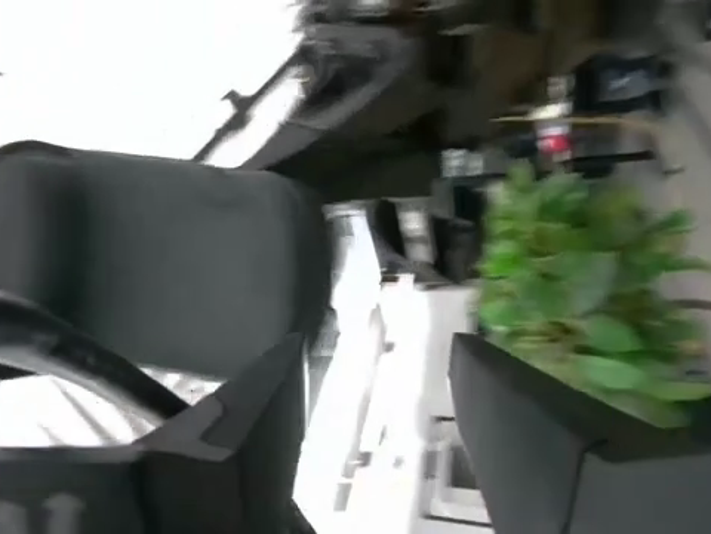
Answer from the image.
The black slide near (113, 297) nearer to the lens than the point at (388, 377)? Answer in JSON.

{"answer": true}

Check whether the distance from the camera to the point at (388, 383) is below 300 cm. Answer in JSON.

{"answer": false}

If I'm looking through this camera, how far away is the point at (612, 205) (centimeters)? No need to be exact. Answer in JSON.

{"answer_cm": 40}

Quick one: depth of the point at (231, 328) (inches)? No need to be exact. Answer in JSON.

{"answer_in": 6}

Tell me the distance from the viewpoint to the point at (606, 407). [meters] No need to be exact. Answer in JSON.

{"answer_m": 0.07}

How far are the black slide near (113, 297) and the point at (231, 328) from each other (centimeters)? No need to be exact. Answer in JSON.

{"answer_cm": 4}

